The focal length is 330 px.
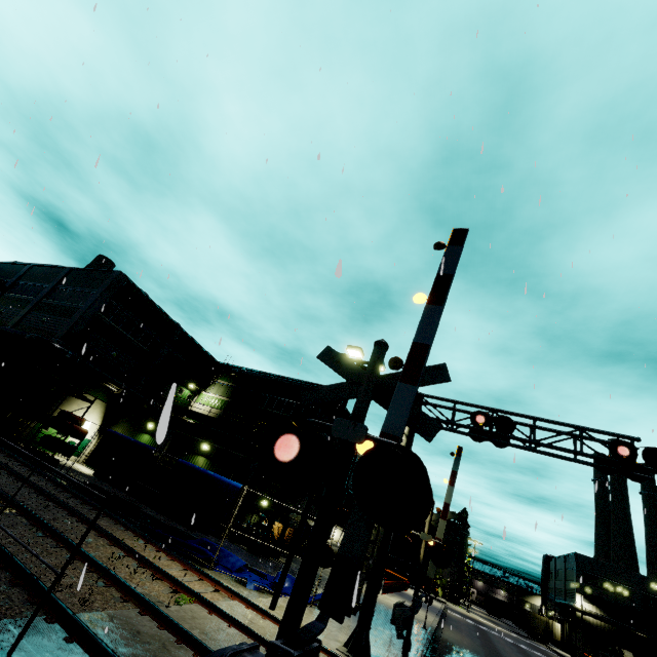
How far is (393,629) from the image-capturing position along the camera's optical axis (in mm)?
15977

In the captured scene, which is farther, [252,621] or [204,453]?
[204,453]

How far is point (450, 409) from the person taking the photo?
45.4 feet

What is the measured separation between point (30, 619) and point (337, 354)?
5571 mm

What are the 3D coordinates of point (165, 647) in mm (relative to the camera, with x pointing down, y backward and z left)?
(5989, -6172, 3057)

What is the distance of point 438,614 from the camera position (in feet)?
99.6

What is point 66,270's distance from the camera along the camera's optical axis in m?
33.1

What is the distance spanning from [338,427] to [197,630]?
729cm

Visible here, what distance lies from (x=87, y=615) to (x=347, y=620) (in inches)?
463

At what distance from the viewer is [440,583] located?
57.0 metres

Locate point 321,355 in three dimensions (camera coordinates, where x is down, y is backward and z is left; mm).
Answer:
(403, -4863, 99)

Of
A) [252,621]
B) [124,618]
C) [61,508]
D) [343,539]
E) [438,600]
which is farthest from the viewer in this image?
[438,600]

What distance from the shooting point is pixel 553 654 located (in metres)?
45.1

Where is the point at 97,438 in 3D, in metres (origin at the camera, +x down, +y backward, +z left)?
(9.92, -29.53, 20.81)

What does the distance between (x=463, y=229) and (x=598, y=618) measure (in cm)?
7992

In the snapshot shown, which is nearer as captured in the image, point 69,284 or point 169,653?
point 169,653

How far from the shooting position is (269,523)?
21781mm

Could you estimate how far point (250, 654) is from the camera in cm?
302

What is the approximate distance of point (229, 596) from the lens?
10406 millimetres

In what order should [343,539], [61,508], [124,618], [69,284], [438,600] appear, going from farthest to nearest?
1. [438,600]
2. [69,284]
3. [61,508]
4. [124,618]
5. [343,539]

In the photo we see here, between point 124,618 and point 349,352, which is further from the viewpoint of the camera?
point 349,352

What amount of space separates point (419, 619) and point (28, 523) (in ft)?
80.8

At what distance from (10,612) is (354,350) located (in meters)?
12.0
